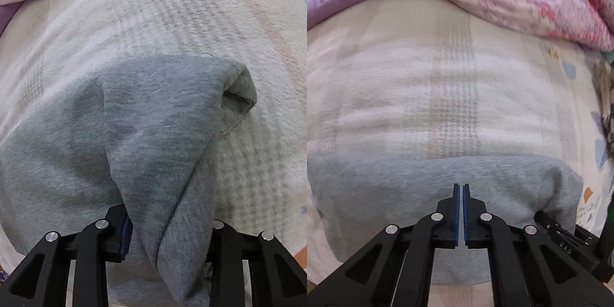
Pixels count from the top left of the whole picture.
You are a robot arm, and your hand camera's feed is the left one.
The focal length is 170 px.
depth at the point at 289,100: 102 mm
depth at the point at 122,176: 94 mm
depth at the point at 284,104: 104 mm
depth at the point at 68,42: 173 mm
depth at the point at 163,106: 93 mm
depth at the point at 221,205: 129 mm
